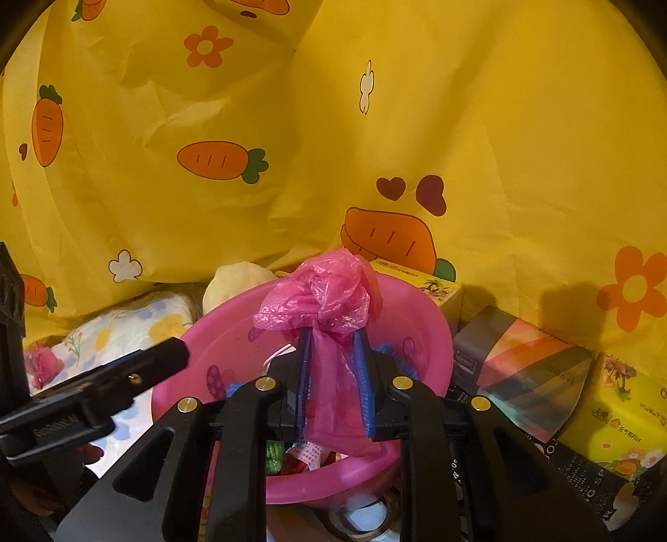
Question: Depth to pixel x=338, y=346, please. Give it in cm. Answer in a sentence.
Answer: The distance between the lens and pixel x=338, y=346 is 10.5 cm.

Question: What is the depth value of pixel x=154, y=226, in cm? Answer in a sentence.
Answer: Seen from the camera, pixel x=154, y=226 lies at a depth of 37.1 cm.

Question: Now find how far pixel x=264, y=215 is from pixel x=398, y=215. Give it in cm. Answer in a sentence.
Answer: The vector from pixel x=398, y=215 to pixel x=264, y=215 has a length of 27.5 cm.

Question: distance camera pixel x=169, y=232
Give it in cm. Answer in a sentence.
Answer: Pixel x=169, y=232 has a depth from the camera of 39.3 cm.

Question: Depth of pixel x=264, y=215 from the viewer, in cm? Answer in a sentence.
Answer: The depth of pixel x=264, y=215 is 48.7 cm.

Question: Give an estimate of the distance between pixel x=500, y=277 and pixel x=340, y=176. Give it in cm. Answer in a sentence.
Answer: Between pixel x=500, y=277 and pixel x=340, y=176, the distance is 26.9 cm.

Question: Does pixel x=500, y=277 appear deeper in the image than pixel x=398, y=215? (yes/no)
Answer: No

Question: Pixel x=340, y=176 — depth, in cm? Answer in a sentence.
Answer: From the viewpoint of this photo, pixel x=340, y=176 is 37.9 cm away.

